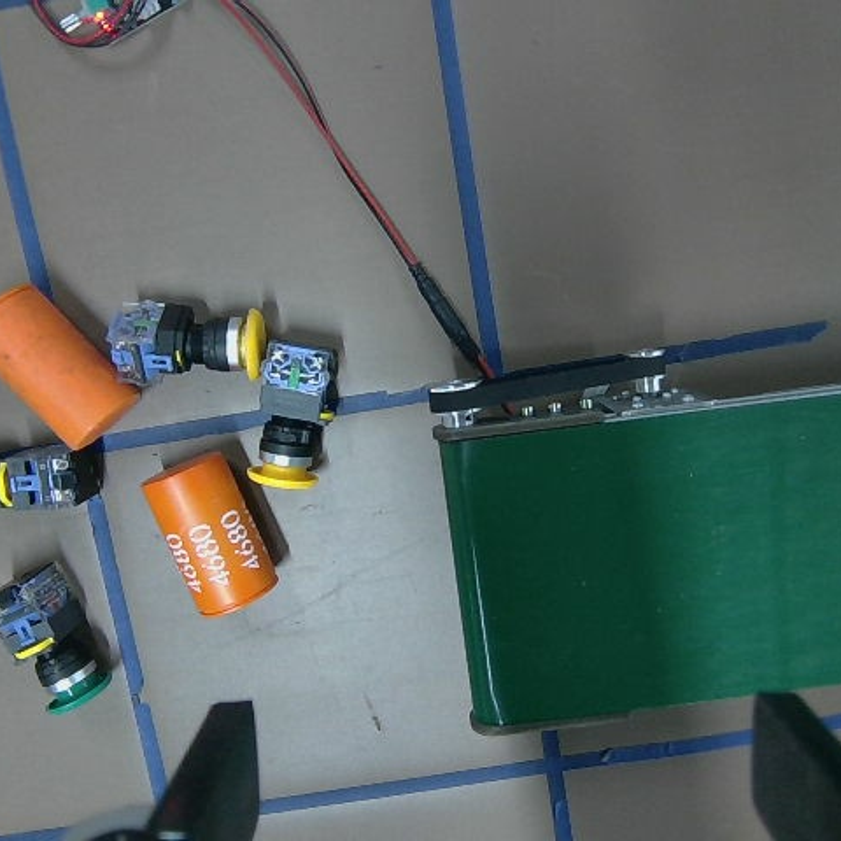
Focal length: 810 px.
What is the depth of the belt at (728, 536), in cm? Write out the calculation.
Actual size ≈ 15.0 cm
Edge pixels: (713, 402), (747, 695)
Apparent size = √((747 - 713)² + (695 - 402)²) = 295 px
Depth = focal length × actual size / apparent size = 810 × 15.0 / 295 = 41.2 cm
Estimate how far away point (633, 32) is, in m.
0.426
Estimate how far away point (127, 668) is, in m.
0.488
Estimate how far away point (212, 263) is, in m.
0.448
